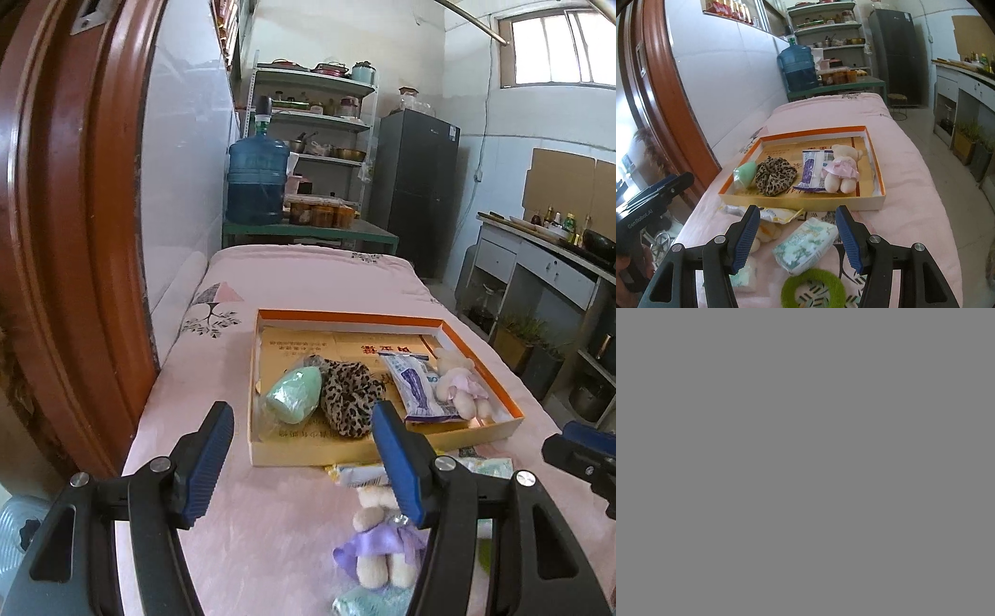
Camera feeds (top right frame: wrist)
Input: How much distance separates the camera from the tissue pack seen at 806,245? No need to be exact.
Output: 16 cm
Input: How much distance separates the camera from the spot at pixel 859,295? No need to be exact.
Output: 12 cm
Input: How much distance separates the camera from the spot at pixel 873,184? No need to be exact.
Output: 25 cm
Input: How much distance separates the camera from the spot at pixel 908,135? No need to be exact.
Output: 134 cm
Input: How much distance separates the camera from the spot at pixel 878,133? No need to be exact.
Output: 40 cm
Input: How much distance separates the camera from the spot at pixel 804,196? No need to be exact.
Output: 27 cm
